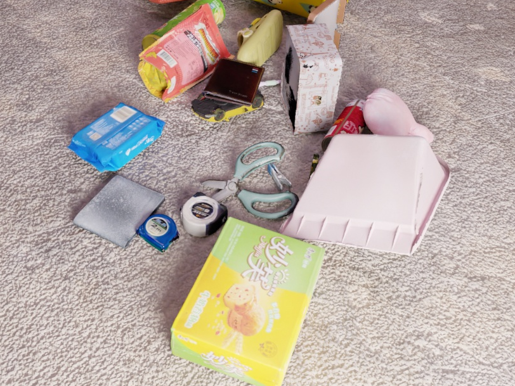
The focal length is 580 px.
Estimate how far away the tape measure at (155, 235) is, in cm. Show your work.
Edge pixels: (146, 219), (171, 243)
Real size ≈ 5.4 cm
Apparent size = sqrt((171 - 146)^2 + (243 - 219)^2) = 35 px
Depth = focal length * real size / apparent size = 580 * 5.4 / 35 = 89.5 cm
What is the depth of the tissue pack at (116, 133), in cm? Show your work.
Edge pixels: (68, 147), (164, 123)
Real size ≈ 17.4 cm
Apparent size = sqrt((164 - 68)^2 + (147 - 123)^2) = 99 px
Depth = focal length * real size / apparent size = 580 * 17.4 / 99 = 101.9 cm
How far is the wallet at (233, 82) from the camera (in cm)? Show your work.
Edge pixels: (209, 77), (257, 90)
Real size ≈ 9.6 cm
Apparent size = sqrt((257 - 209)^2 + (90 - 77)^2) = 50 px
Depth = focal length * real size / apparent size = 580 * 9.6 / 50 = 111.4 cm
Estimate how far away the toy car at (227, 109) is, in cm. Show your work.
Edge pixels: (191, 108), (263, 104)
Real size ≈ 13.9 cm
Apparent size = sqrt((263 - 191)^2 + (108 - 104)^2) = 72 px
Depth = focal length * real size / apparent size = 580 * 13.9 / 72 = 112.0 cm
